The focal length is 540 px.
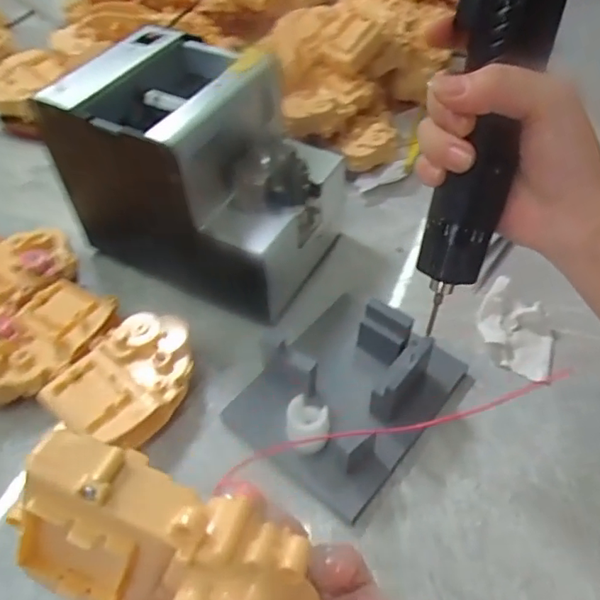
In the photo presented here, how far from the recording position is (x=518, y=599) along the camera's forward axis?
28.7 cm

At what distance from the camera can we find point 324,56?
518 mm

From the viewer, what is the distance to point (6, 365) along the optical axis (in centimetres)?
35.0

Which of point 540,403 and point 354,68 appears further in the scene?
point 354,68

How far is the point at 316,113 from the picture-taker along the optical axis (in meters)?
0.48

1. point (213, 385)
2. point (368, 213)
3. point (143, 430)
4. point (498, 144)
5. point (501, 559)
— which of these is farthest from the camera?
point (368, 213)

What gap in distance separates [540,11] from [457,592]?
11.41 inches

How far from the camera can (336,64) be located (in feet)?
1.68

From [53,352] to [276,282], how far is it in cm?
16.7

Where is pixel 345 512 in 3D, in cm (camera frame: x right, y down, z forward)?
(2.7, 12.5, 31.5)

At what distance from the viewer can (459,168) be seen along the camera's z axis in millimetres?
251

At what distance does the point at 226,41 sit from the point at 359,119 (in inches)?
8.54

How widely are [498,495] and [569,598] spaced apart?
0.198 ft

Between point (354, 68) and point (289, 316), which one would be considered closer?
point (289, 316)

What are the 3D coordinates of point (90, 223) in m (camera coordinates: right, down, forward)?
(-0.170, -0.063, 0.436)

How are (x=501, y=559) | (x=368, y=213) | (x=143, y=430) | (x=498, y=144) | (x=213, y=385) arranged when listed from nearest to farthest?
(x=498, y=144) → (x=501, y=559) → (x=143, y=430) → (x=213, y=385) → (x=368, y=213)

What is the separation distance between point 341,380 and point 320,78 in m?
0.30

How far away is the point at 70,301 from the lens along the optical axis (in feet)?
1.28

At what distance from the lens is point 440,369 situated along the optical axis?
373 millimetres

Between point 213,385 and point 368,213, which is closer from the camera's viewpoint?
point 213,385

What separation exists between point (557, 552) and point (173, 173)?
0.32 metres

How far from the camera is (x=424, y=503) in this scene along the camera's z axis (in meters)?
0.32

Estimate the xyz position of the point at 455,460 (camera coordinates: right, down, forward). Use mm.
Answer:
(98, 101, 339)
